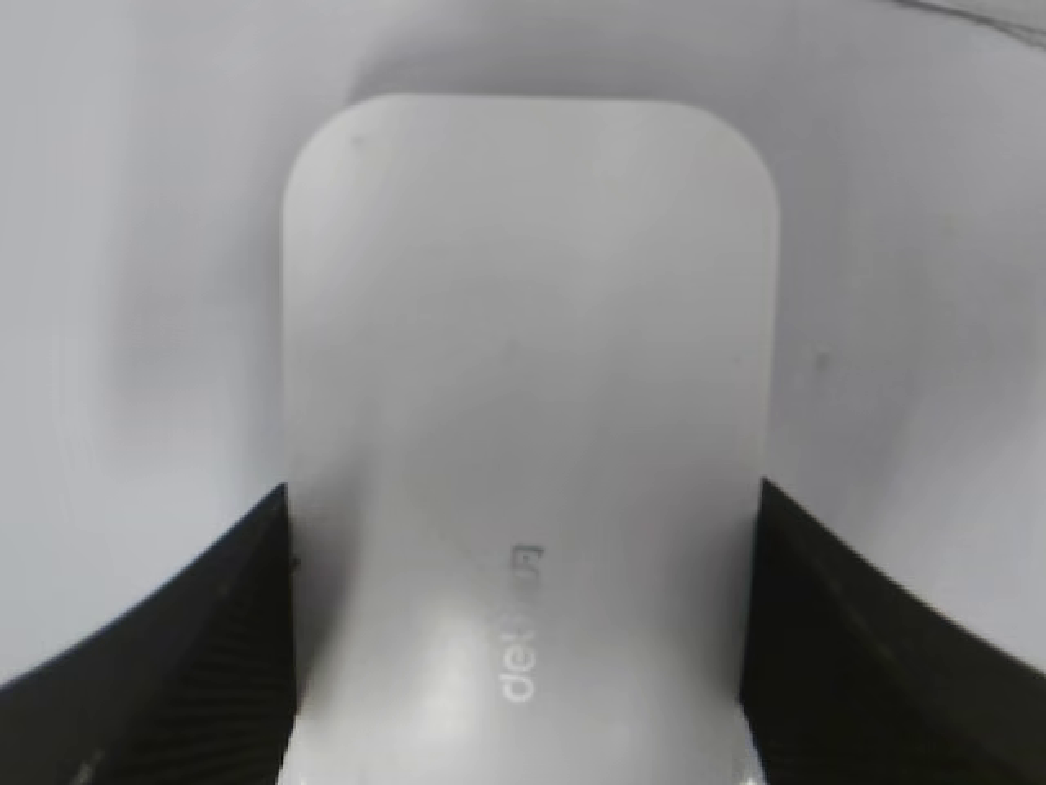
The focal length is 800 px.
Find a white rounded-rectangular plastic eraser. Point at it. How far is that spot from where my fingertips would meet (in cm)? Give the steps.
Where the fingertips would meet: pixel (519, 531), depth ≈ 12.1 cm
White rounded-rectangular plastic eraser: pixel (528, 282), depth ≈ 9.7 cm
Ahead = object depth − fingertip depth = 9.7 − 12.1 = -2.4 cm
Right of the fingertips ≈ 0.1 cm
Down from the fingertips ≈ -3.5 cm
Straight-line distance = √(ahead² + right² + down²) = √((-2.4)² + 0.1² + (-3.5)²) = 4.2 cm
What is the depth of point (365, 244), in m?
0.097
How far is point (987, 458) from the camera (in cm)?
14.9
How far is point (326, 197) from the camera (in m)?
0.097
